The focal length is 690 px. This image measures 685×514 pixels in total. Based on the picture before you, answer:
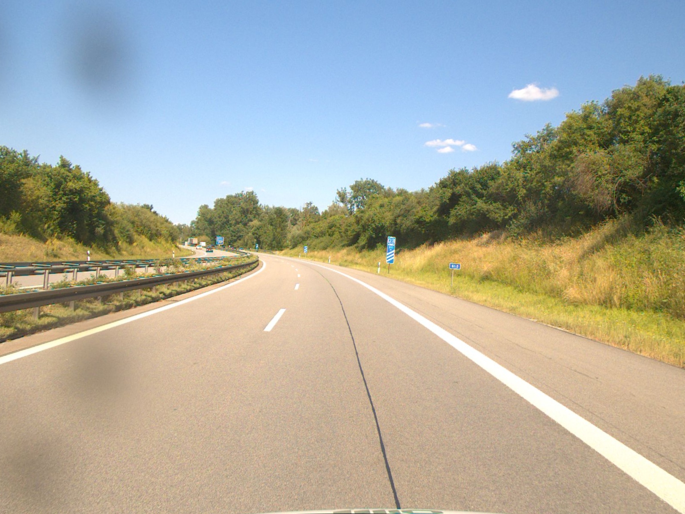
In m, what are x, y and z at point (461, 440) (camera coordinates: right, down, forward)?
(1.01, 1.49, 5.87)

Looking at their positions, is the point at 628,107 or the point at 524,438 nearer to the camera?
the point at 524,438

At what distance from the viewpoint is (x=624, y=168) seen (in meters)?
30.7

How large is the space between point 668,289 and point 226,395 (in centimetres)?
1524

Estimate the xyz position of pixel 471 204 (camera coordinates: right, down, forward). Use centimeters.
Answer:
(1069, -411, 5725)

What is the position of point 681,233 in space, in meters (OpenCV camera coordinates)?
(9.79, -0.65, 19.82)

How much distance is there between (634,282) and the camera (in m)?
21.5

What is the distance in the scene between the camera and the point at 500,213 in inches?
2053

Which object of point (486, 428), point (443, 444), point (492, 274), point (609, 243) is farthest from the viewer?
point (492, 274)

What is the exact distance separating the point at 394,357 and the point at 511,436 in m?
4.78

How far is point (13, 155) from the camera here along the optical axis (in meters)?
54.5

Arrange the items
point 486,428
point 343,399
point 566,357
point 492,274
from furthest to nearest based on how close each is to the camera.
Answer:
point 492,274 → point 566,357 → point 343,399 → point 486,428

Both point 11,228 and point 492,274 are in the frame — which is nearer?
point 492,274

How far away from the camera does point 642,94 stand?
107 feet

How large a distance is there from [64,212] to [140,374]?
63035 mm

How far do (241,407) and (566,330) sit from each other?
9510 millimetres

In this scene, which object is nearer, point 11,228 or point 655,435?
point 655,435

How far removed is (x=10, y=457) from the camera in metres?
5.34

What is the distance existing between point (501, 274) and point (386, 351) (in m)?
26.4

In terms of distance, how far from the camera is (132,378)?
8.88 meters

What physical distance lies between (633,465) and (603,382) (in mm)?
3562

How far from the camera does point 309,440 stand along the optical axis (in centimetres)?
586

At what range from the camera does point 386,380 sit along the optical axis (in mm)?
8686
